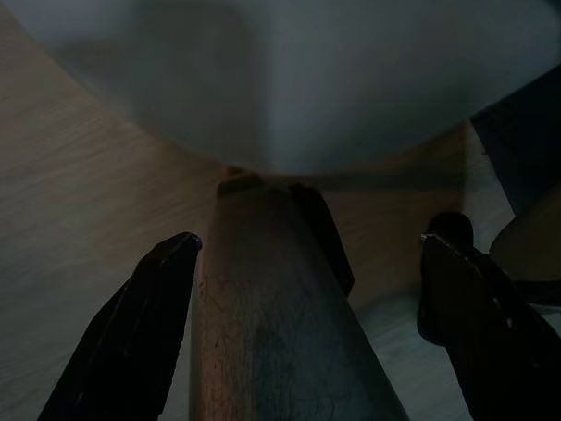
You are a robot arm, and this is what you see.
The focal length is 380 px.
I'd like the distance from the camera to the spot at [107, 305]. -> 0.076 m.
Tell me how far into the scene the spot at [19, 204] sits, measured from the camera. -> 0.491 m.
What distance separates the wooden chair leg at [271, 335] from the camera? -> 0.128 m.
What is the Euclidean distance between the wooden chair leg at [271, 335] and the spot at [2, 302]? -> 0.513 m.
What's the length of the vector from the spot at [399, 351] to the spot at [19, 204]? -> 0.542 m.
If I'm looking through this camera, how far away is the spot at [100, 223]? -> 0.498 m.
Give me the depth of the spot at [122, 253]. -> 0.499 m.
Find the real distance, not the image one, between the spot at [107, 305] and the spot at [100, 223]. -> 0.469 m.
